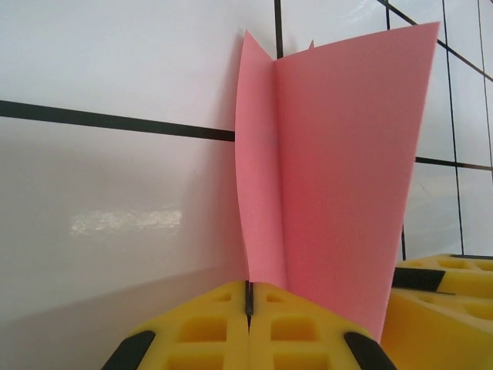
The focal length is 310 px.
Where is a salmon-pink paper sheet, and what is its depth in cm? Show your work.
Pixel: (329, 115)
Edges: (236, 149), (409, 181)
Size in the image = √((409 − 236)² + (181 − 149)²) = 176 px
Physical size ≈ 5.8 cm
Distance from the camera = focal length × physical size ÷ size in the image = 310 × 5.8 ÷ 176 = 10.2 cm
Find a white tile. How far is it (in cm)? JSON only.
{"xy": [432, 230], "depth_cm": 21.5}
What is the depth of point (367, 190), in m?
0.098
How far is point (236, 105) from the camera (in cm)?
11.6
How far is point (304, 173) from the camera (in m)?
0.114
